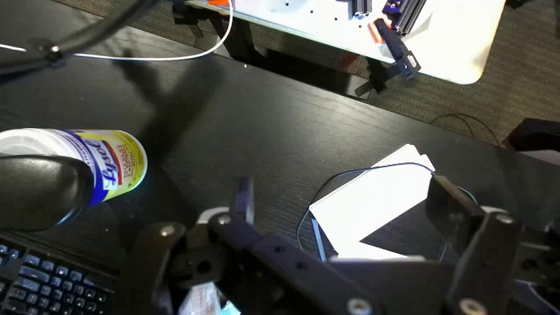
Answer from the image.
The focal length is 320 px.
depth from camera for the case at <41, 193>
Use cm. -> 29.2 centimeters
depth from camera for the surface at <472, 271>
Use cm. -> 8.3 centimeters
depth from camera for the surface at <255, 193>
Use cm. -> 55.6 centimeters
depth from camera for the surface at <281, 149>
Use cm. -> 55.3 centimeters
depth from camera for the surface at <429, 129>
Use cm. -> 55.6 centimeters
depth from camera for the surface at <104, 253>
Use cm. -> 55.3 centimeters
